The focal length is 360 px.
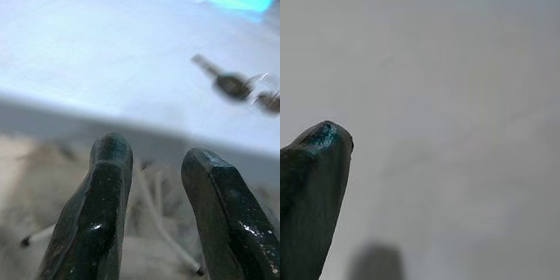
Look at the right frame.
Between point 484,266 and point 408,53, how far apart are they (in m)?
0.145

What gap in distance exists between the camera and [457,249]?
12.3 cm

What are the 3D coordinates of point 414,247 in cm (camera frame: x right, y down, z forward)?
(-0.2, 3.7, 12.5)

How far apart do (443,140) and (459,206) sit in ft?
0.120

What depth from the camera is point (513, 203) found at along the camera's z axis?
137 millimetres

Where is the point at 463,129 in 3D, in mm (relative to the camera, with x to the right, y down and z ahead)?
(21, -5, 170)

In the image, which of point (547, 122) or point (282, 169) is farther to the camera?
point (547, 122)

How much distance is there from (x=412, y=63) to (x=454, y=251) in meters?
0.126

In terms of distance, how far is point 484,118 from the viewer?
17.6cm

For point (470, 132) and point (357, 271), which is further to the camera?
point (470, 132)

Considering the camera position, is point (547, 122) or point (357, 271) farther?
point (547, 122)

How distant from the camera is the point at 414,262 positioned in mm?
121

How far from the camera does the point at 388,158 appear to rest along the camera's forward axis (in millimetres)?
153

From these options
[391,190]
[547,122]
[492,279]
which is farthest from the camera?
[547,122]

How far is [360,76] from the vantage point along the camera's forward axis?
20.2 centimetres

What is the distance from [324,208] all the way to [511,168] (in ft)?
0.301

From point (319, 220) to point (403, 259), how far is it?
0.051 meters

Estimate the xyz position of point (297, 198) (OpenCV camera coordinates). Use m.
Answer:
(-0.023, 0.011, 0.068)

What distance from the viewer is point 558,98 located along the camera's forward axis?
0.634 ft

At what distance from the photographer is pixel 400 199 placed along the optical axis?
0.452 ft

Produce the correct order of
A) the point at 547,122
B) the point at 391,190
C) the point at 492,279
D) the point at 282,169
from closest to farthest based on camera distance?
the point at 282,169, the point at 492,279, the point at 391,190, the point at 547,122

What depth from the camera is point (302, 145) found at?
3.17 inches

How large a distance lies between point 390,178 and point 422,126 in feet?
0.116
